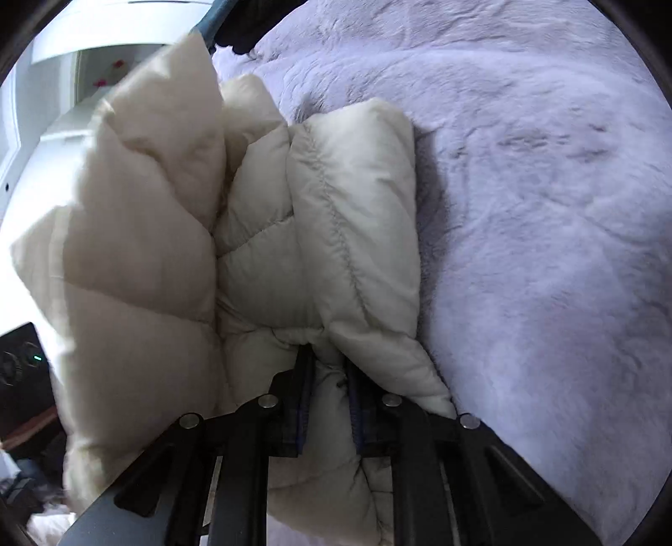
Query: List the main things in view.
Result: Quilted cream item, lavender blanket, black gripper fingers, dark fabric, dark device with green light
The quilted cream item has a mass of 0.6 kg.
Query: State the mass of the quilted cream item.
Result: The quilted cream item has a mass of 0.6 kg.
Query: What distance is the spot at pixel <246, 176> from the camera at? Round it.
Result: 10 cm.
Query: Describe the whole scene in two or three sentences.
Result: A black two-fingered gripper is reaching into a puffy, cream-colored quilted item lying on a soft lavender blanket. Dark fabric is visible at the top of the view, and a dark device with a small green light sits at the left edge. The wide-angle view has dark, curved corners.
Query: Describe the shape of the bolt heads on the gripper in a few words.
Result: Small and round
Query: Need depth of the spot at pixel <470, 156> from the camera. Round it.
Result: 7 cm.
